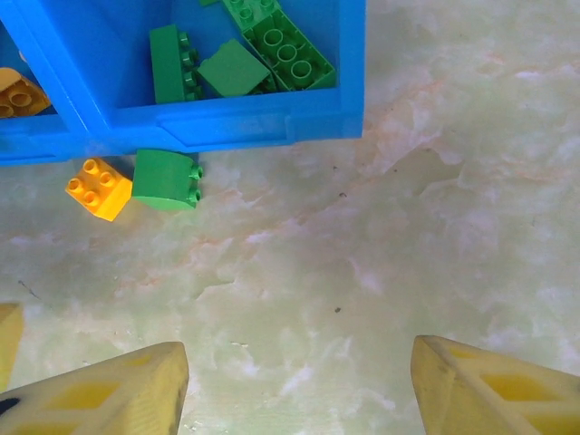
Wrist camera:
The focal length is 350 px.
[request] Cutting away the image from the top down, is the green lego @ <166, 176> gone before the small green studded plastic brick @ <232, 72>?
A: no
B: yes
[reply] A
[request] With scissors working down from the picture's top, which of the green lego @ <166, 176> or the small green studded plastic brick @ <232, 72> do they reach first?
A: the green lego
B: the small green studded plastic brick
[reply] B
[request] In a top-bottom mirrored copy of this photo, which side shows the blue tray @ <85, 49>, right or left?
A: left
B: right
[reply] A
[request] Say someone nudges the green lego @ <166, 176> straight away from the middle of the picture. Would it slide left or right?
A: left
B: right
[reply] A
